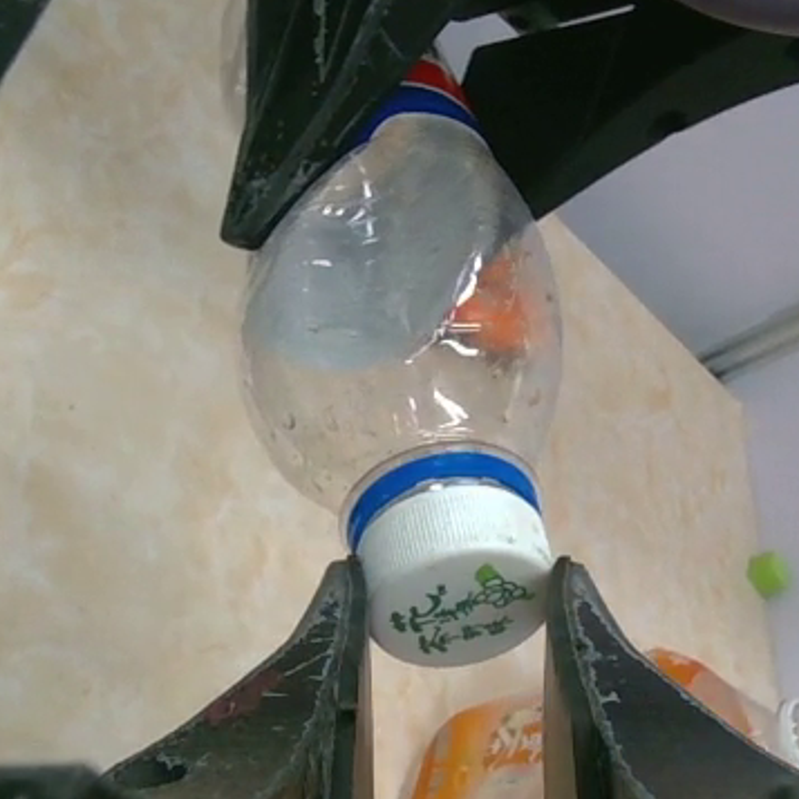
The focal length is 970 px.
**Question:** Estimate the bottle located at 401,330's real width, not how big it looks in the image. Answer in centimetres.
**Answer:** 5.7 centimetres.

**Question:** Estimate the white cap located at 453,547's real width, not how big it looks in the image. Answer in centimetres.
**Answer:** 2.6 centimetres.

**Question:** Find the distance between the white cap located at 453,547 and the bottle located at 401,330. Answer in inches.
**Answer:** 1.7 inches.

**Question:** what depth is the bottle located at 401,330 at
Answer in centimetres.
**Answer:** 15.8 centimetres.

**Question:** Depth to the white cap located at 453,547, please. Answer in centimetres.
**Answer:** 13.4 centimetres.

